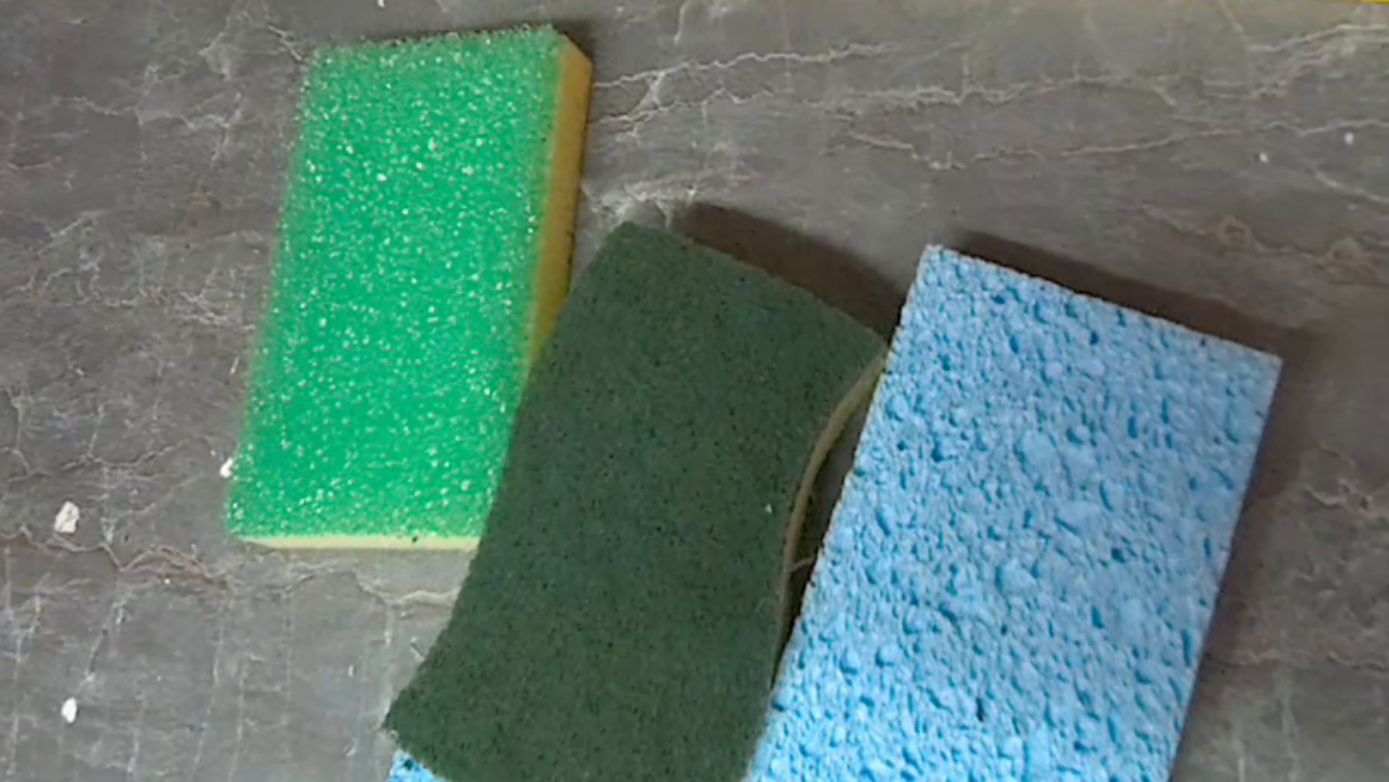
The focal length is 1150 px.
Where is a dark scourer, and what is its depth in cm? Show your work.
Pixel: (637, 550)
Endpoints: (495, 496), (789, 617)
Size in the image = √((789 − 495)² + (617 − 496)²) = 318 px
True size ≈ 6.6 cm
Distance = focal length × true size / size in the image = 1150 × 6.6 / 318 = 23.9 cm
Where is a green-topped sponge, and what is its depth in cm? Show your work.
Pixel: (406, 285)
Endpoints: (367, 547), (464, 33)
Size in the image = √((464 − 367)² + (547 − 33)²) = 523 px
True size ≈ 11.5 cm
Distance = focal length × true size / size in the image = 1150 × 11.5 / 523 = 25.3 cm
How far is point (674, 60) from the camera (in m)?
0.294
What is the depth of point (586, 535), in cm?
23.2
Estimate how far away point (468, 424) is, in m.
0.252
